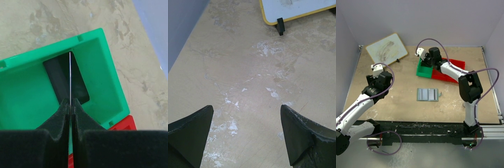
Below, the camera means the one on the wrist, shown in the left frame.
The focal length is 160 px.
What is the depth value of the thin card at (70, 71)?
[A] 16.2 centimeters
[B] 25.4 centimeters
B

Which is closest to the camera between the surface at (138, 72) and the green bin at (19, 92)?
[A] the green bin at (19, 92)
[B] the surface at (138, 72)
A

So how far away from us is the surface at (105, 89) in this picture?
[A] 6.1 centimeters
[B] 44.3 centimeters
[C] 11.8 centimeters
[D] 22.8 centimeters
D

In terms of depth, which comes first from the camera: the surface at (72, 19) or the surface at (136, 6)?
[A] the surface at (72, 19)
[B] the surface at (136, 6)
A

